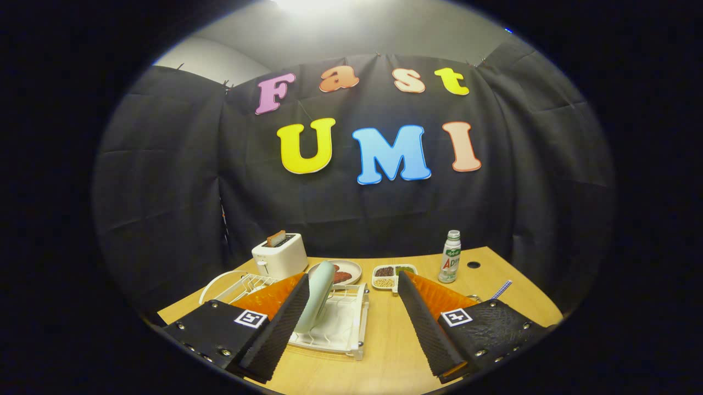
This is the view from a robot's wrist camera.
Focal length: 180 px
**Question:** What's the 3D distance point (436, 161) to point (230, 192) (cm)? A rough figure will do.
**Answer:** 120 centimeters or so.

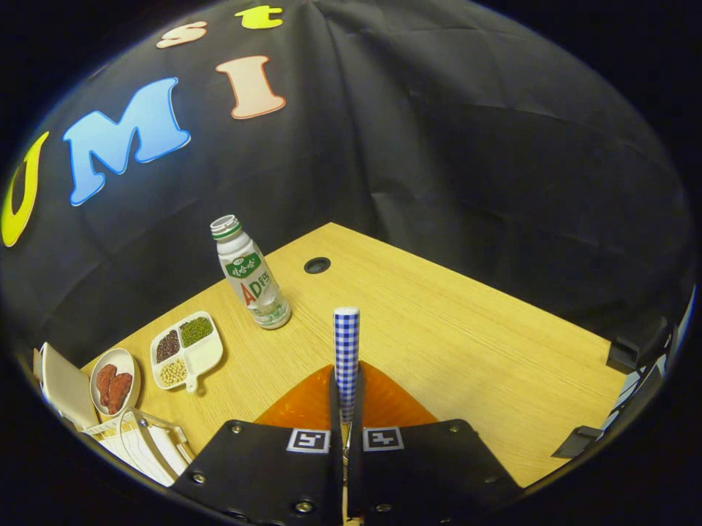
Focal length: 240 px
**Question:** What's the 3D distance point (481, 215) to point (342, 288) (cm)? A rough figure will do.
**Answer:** 46 centimeters or so.

